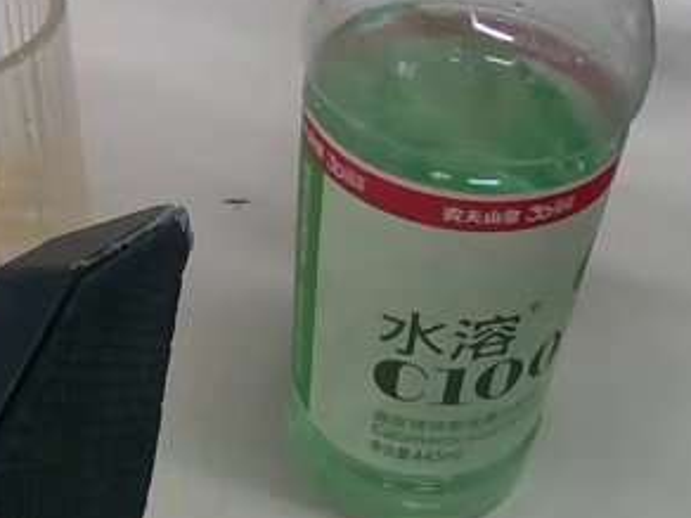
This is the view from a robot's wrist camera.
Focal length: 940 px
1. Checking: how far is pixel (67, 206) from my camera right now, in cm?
22.2 centimetres
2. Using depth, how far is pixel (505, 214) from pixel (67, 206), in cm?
11.1 centimetres
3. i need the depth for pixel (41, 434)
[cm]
6.8 centimetres
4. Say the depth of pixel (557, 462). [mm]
241 millimetres
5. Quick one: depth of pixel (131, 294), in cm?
8.4 centimetres
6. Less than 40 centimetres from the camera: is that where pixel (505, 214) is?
Yes
